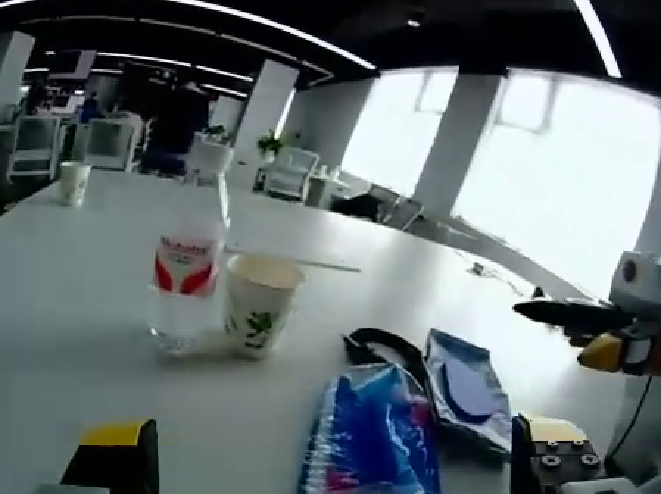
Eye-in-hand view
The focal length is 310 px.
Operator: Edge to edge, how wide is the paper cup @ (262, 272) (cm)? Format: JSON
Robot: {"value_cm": 5.6}
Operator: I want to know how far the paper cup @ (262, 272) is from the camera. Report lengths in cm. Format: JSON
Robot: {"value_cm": 29.9}
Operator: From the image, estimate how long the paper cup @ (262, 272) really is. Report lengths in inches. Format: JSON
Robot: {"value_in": 3.8}
